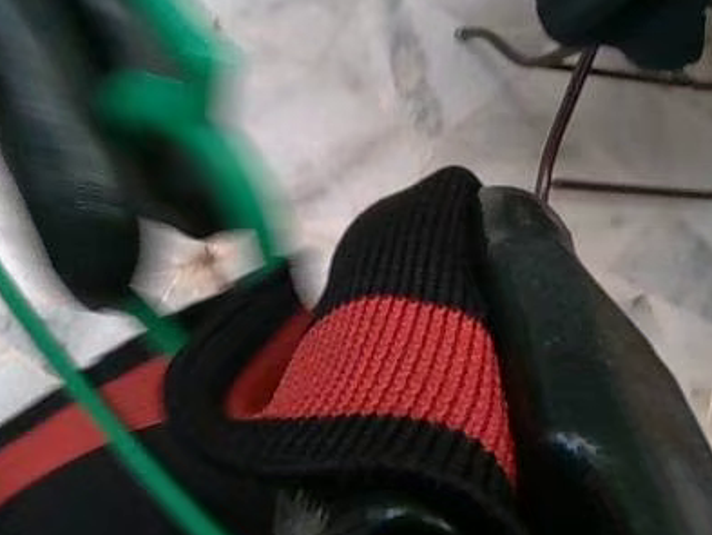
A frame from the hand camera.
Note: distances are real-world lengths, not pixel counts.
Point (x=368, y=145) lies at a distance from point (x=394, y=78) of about 160 mm.
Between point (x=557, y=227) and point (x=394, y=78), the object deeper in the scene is point (x=394, y=78).
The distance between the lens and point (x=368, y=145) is 1193 mm.
